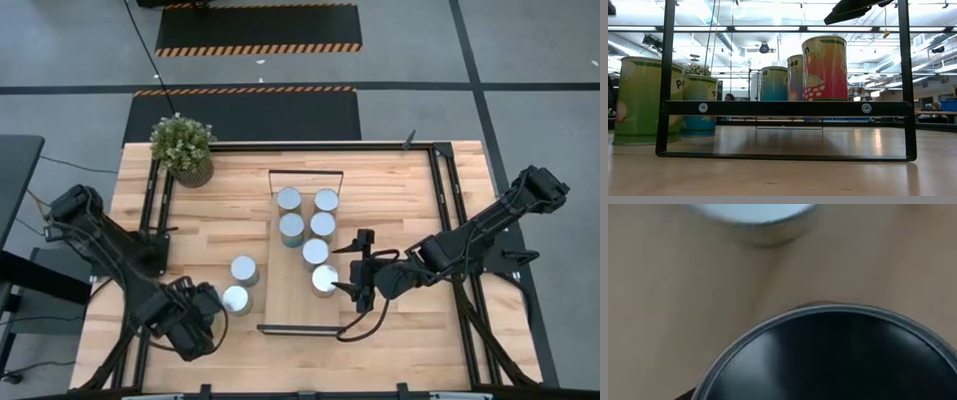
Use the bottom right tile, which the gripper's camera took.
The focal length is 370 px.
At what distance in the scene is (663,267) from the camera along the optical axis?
213 millimetres

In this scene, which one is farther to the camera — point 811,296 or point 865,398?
point 811,296

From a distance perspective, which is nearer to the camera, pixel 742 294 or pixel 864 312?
pixel 864 312

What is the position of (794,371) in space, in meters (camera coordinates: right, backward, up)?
(0.003, -0.082, -0.016)

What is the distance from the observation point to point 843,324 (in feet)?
0.27

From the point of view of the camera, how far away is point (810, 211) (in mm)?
127

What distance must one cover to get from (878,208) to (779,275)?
2.68 inches

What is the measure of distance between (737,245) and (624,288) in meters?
0.07

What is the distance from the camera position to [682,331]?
217mm

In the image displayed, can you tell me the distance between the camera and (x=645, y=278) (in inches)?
8.38

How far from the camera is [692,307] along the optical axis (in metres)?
0.22

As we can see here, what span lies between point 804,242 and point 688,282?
69 mm

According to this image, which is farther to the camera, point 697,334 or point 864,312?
point 697,334

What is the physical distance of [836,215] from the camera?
21.4 centimetres

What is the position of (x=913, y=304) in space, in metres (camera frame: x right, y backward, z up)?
(0.079, -0.222, -0.002)

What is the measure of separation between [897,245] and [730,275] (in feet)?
0.32

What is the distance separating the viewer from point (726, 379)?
82 millimetres

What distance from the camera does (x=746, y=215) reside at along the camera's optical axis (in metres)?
0.12

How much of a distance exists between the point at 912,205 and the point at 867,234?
3.1 cm

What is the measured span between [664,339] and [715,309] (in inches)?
1.34

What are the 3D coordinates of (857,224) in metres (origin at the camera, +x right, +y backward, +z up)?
(0.043, -0.216, 0.044)
